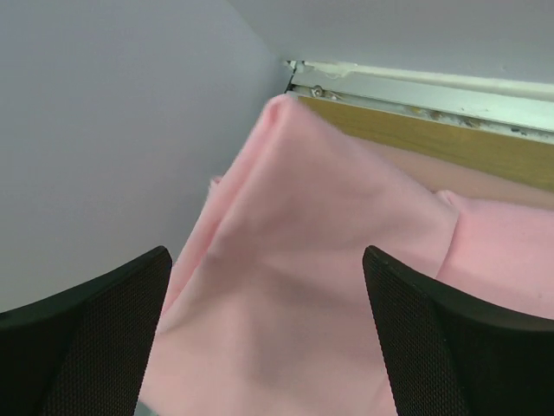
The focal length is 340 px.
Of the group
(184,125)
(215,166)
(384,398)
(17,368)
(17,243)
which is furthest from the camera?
(215,166)

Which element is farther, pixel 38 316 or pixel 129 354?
pixel 129 354

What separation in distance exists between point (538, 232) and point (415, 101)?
0.145 meters

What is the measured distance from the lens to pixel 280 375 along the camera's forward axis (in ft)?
0.741

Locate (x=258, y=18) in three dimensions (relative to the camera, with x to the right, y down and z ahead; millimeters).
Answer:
(-19, -176, 306)

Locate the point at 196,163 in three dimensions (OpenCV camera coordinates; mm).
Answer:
(-81, -48, 331)

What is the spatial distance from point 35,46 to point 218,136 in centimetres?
16.4

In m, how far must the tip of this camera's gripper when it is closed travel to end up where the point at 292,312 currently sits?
0.097

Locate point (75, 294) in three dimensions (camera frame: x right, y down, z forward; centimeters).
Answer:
(-5.6, 2.3, 9.3)

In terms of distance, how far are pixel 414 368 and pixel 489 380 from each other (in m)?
0.036

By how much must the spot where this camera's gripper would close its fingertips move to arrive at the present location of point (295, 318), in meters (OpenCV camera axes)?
(0.017, 0.054, 0.081)

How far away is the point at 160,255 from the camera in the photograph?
0.452ft

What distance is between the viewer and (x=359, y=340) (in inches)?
8.66

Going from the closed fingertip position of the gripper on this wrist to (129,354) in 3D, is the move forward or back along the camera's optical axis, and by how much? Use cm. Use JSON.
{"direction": "back", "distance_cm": 4.0}

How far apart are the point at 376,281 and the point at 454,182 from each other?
121mm

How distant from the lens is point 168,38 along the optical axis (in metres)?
0.267

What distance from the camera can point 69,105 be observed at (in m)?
0.231

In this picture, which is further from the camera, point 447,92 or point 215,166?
point 215,166

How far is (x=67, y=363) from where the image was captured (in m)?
0.078

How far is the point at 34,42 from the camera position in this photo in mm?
206

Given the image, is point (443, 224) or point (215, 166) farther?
point (215, 166)

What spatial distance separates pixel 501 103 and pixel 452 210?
104mm

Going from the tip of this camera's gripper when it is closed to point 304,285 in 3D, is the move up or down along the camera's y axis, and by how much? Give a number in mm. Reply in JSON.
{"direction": "down", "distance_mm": 31}

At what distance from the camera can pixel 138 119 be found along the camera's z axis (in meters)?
0.272

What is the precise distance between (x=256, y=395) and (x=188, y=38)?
27.9cm

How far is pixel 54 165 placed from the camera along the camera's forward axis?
23.7 cm

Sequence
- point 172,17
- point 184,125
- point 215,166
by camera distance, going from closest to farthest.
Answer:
1. point 172,17
2. point 184,125
3. point 215,166
